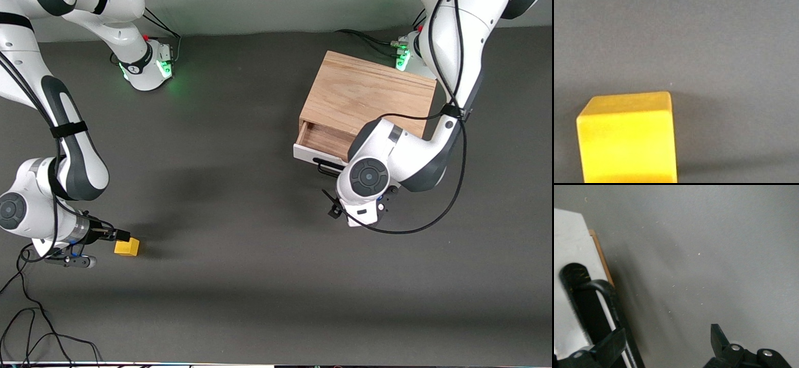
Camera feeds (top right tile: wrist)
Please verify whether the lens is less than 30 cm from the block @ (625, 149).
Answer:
Yes.
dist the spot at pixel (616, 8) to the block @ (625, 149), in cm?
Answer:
It comes to 9.0 cm.
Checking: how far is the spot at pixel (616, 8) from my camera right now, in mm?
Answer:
I'd estimate 220 mm.
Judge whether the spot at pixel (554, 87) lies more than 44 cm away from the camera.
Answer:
No.
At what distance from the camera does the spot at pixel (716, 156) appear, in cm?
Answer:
The spot at pixel (716, 156) sits about 24.2 cm away.
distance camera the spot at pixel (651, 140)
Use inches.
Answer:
Looks like 7.2 in.
